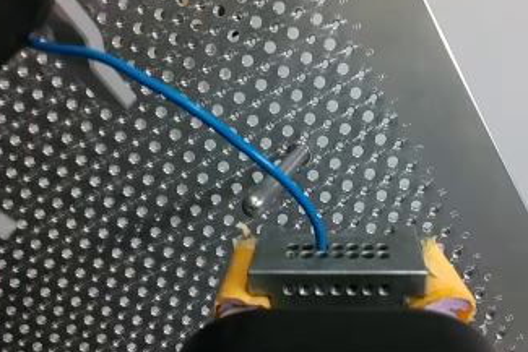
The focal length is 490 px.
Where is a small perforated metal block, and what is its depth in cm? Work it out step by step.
Location: (367, 271)
Opposite edges: (250, 275), (424, 265)
Span in the image = sqrt((424 - 250)^2 + (275 - 265)^2) = 174 px
Physical span ≈ 3.9 cm
Depth = focal length * physical span / span in the image = 490 * 3.9 / 174 = 11.0 cm
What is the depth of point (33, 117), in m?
0.393
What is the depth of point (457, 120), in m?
0.365
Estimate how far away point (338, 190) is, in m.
0.386
